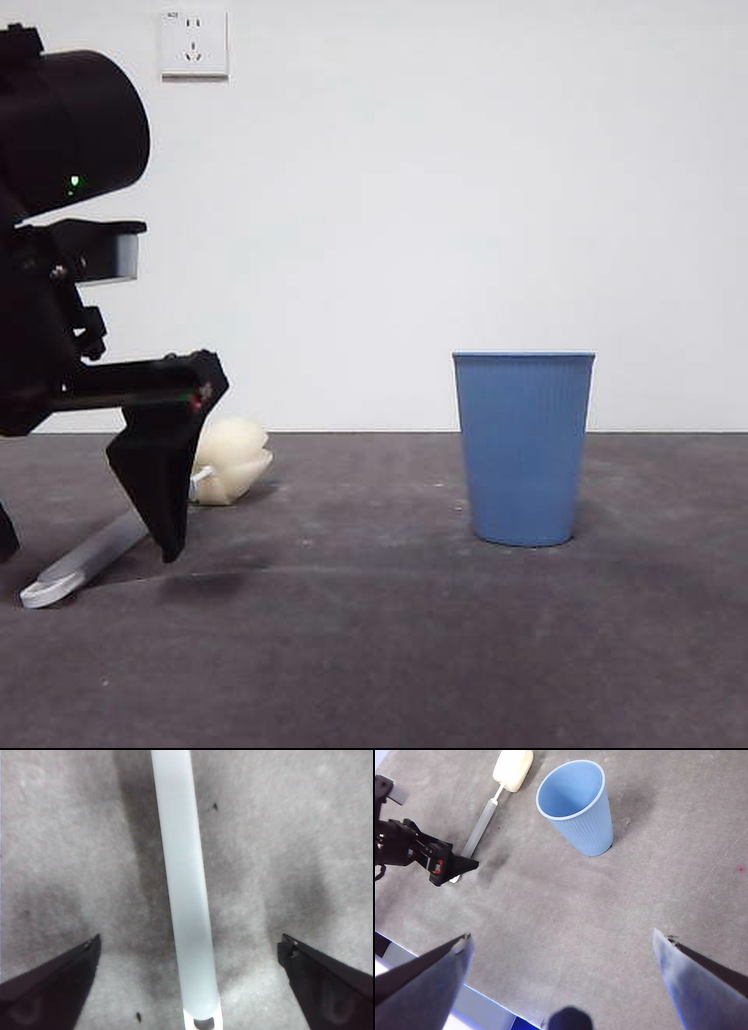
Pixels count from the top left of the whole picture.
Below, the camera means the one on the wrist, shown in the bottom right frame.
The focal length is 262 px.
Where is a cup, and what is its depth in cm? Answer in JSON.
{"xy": [576, 805], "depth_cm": 36.5}
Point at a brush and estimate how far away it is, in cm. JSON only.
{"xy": [483, 823], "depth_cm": 47.9}
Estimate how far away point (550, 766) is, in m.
0.484
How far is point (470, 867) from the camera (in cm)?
40.8
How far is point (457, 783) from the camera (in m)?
0.570
